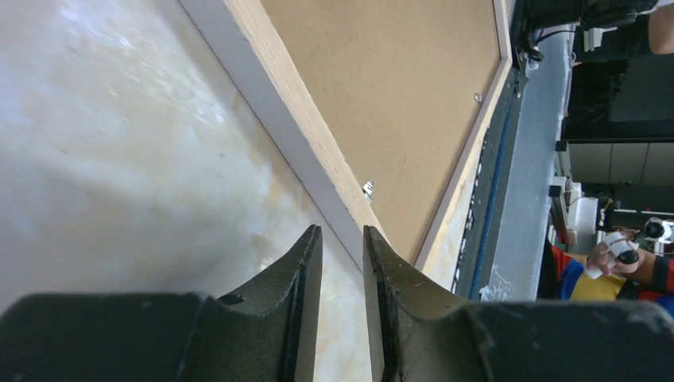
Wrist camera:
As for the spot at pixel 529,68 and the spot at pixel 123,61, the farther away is the spot at pixel 529,68.
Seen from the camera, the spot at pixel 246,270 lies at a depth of 151 millimeters.
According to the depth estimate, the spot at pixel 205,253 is 134 millimeters from the camera.
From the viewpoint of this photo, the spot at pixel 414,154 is 253 millimeters away.
